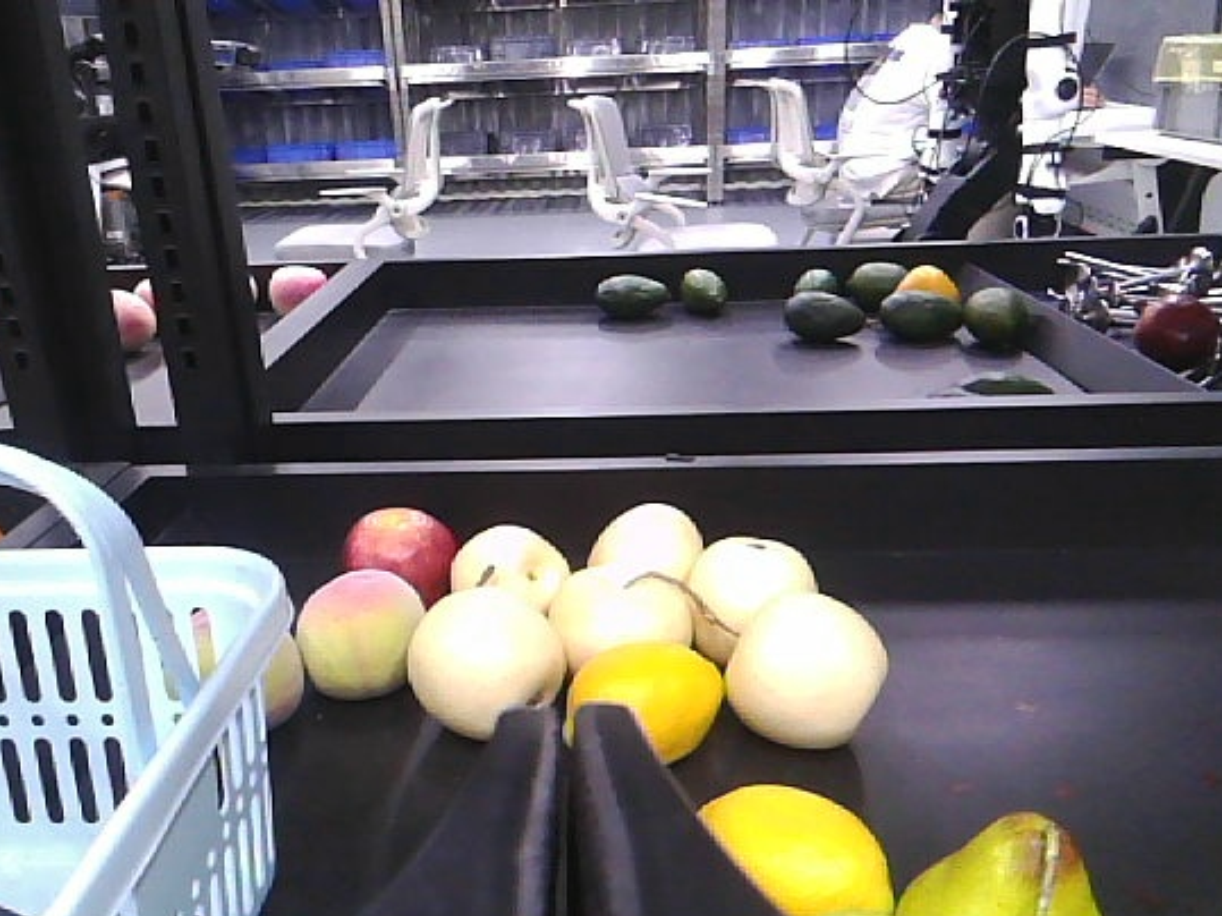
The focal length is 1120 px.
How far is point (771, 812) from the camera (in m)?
0.460
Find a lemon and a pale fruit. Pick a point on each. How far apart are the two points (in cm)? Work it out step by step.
Lemon: pixel (665, 681), depth ≈ 56.8 cm
Pale fruit: pixel (812, 663), depth ≈ 56.6 cm
Gap across the image ≈ 7.4 cm
Depth gap = 56.8 - 56.6 = 0.2 cm
Total distance = √(gap across the image² + depth gap²) = √(7.4² + 0.2²) = 7.4 cm
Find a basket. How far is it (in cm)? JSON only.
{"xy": [55, 844], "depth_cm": 53.7}
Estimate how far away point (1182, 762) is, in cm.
56.7
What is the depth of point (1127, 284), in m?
1.402
